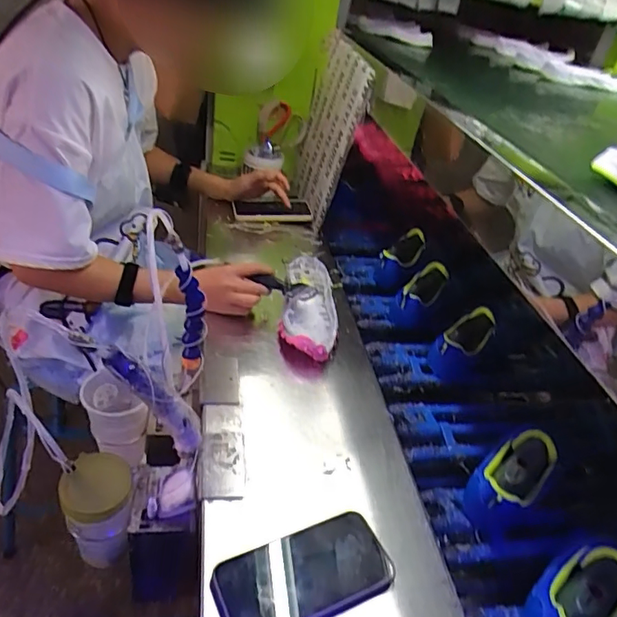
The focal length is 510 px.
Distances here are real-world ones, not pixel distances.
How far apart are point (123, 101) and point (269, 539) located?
0.686 meters

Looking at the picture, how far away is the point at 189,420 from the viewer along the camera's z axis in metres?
0.564

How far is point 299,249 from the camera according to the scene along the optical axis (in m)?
1.082

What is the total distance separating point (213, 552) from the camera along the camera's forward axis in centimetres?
48.7

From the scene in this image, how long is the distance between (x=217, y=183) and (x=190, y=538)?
0.856 meters

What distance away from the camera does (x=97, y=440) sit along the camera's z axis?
701 mm

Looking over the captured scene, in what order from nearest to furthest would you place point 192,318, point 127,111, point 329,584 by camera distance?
point 329,584, point 192,318, point 127,111

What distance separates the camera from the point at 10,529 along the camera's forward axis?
1265 millimetres

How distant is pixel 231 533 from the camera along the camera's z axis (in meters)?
0.509

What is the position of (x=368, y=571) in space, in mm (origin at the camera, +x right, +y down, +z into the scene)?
(58, 255, 496)

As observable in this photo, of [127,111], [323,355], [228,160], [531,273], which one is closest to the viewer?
[323,355]

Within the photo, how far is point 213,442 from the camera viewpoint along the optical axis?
0.604 meters

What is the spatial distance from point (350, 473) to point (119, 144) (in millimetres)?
609

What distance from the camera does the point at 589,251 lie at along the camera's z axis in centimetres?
102.5

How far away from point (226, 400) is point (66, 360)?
1.149 ft

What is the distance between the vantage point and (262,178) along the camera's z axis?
3.911 ft

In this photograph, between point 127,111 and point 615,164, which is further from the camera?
point 127,111

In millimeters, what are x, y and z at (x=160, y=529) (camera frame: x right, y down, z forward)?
(-164, 246, 570)

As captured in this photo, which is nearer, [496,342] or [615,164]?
[615,164]

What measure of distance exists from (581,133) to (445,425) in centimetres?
93.7

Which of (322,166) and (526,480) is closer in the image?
(526,480)

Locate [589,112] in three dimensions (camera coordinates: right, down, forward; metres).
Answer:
(0.666, -0.464, 1.215)

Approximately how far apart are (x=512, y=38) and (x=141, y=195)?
47.20 inches
